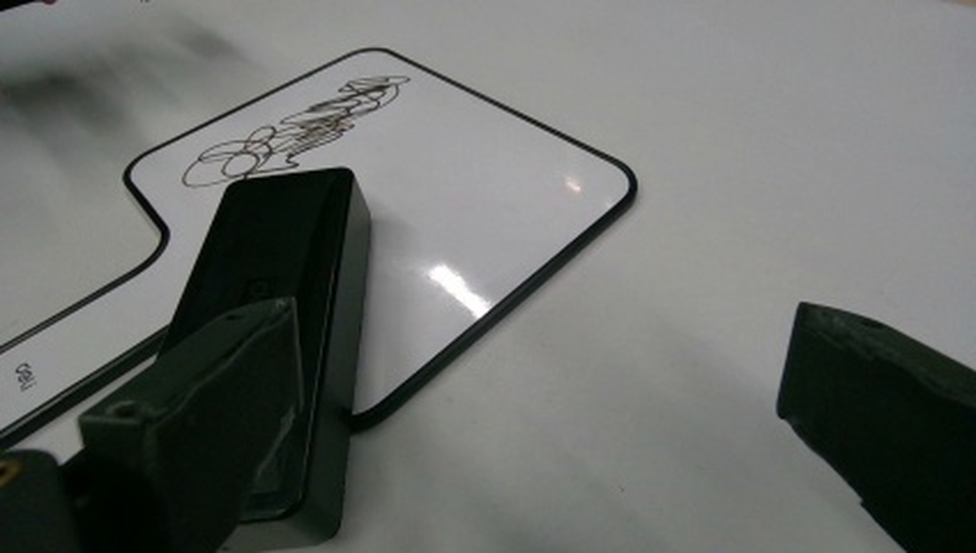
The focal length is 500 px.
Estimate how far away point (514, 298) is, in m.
0.176
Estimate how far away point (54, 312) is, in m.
0.198
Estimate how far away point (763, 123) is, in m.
0.230
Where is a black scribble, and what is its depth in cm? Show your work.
Position in the image: (263, 155)
Edges: (192, 185), (396, 89)
Size in pixels = √((396 − 192)² + (185 − 89)²) = 225 px
True size ≈ 11.4 cm
Distance = focal length × true size / size in pixels = 500 × 11.4 / 225 = 25.3 cm
